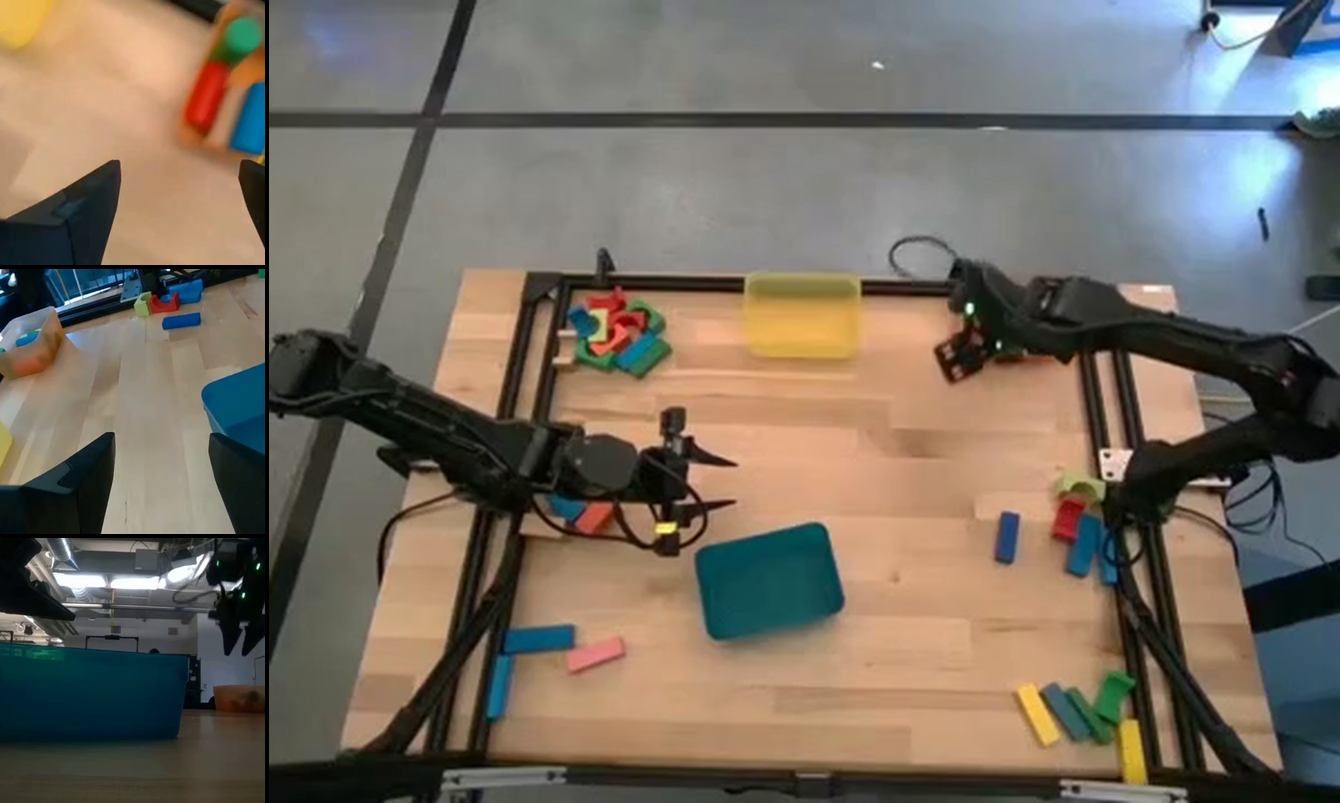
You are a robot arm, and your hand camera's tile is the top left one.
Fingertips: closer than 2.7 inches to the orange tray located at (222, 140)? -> No
